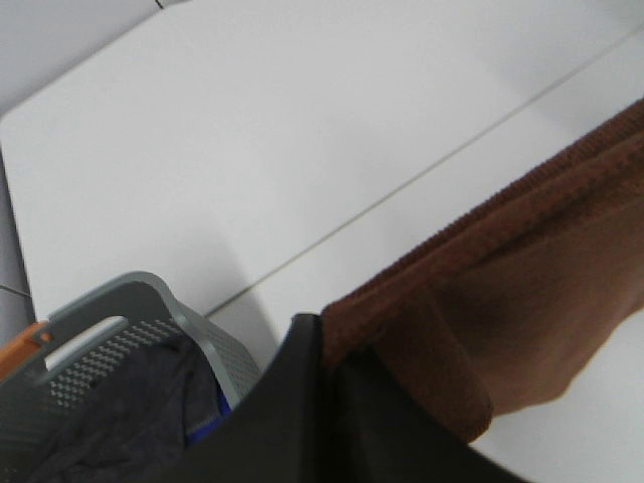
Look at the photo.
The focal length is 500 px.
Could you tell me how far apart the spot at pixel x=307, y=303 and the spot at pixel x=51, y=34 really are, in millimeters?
724
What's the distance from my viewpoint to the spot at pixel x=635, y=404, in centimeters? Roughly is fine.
46
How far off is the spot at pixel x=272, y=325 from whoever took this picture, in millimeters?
606
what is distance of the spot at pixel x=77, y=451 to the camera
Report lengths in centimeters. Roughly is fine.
51
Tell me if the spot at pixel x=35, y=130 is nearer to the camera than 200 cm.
yes
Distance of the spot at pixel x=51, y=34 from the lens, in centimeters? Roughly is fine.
92
